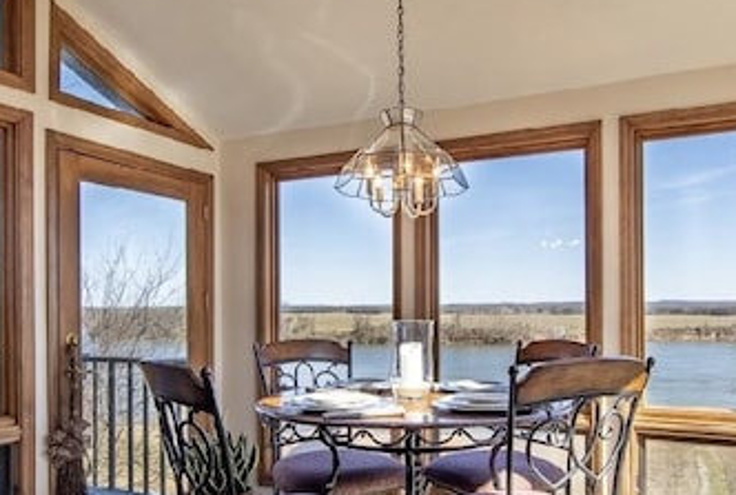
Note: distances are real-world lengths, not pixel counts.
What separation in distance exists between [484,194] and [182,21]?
5.61 feet

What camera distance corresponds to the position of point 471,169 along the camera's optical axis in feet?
12.0

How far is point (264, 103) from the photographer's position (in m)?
3.93

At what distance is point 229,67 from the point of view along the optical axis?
146 inches

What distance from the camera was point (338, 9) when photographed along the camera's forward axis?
3.20 meters

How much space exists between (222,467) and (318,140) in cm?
251

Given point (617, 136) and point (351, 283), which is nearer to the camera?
point (617, 136)

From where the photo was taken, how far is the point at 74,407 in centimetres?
331

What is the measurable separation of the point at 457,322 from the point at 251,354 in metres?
1.32

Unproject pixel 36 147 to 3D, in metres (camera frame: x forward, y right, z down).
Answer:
(3.27, -1.49, -0.44)

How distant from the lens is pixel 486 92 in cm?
348

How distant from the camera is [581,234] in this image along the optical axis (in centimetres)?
328

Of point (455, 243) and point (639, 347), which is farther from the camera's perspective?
point (455, 243)

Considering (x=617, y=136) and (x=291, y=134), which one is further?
(x=291, y=134)

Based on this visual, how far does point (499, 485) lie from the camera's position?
249 centimetres

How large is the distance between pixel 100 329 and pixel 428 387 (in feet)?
6.25

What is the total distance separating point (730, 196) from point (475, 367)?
1489mm

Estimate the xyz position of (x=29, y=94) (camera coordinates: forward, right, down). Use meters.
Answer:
(3.25, -1.50, -0.67)

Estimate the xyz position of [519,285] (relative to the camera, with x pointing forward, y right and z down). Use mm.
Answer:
(3454, 795, 200)

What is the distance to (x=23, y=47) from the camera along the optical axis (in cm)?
326

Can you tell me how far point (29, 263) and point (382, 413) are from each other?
1983mm
